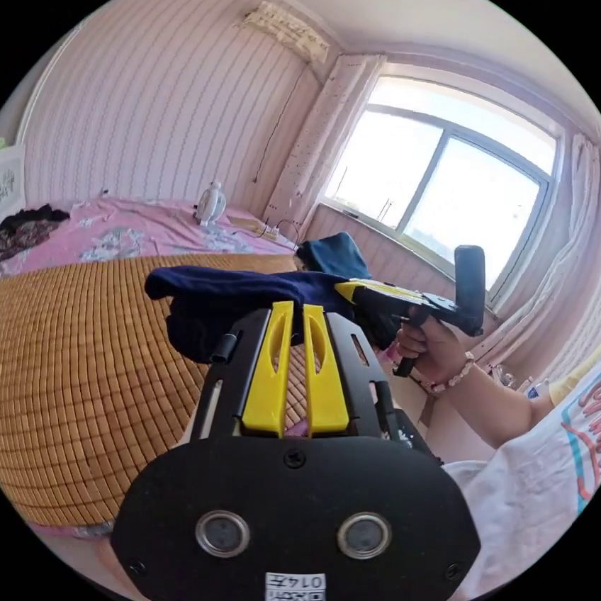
From this vantage point, how far off is point <341, 195>?
(A) 6.79 m
(B) 3.96 m
(C) 2.31 m
C
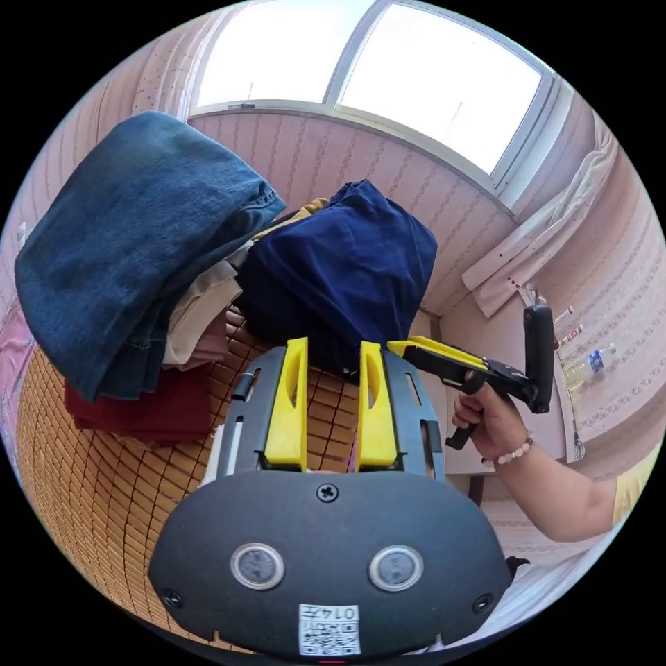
From this vantage point, how far off is point <181, 427>?
(A) 0.20 m
(B) 0.07 m
(C) 0.05 m
(D) 0.12 m
A
